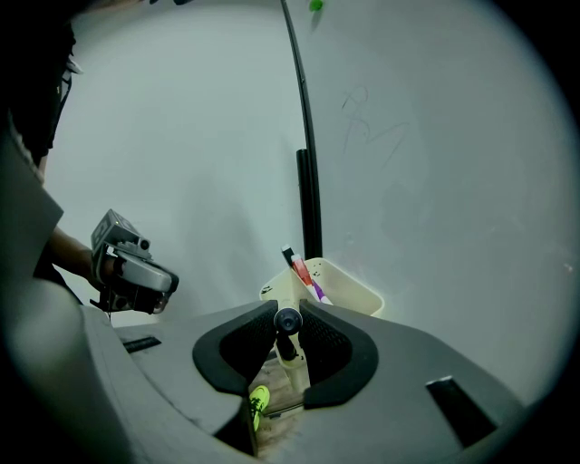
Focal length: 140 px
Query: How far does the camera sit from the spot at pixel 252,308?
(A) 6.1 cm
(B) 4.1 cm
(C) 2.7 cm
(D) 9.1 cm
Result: (D) 9.1 cm
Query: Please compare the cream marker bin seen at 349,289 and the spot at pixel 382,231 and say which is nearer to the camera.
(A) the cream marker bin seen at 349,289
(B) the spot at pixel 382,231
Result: (B) the spot at pixel 382,231
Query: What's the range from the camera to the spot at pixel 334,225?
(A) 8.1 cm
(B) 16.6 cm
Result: (B) 16.6 cm
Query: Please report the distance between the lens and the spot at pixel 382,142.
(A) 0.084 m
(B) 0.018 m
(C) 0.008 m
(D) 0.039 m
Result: (A) 0.084 m
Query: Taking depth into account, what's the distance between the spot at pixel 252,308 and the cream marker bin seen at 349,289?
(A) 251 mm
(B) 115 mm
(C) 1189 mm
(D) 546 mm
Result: (B) 115 mm
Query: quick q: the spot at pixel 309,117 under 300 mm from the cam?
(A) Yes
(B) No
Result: (A) Yes
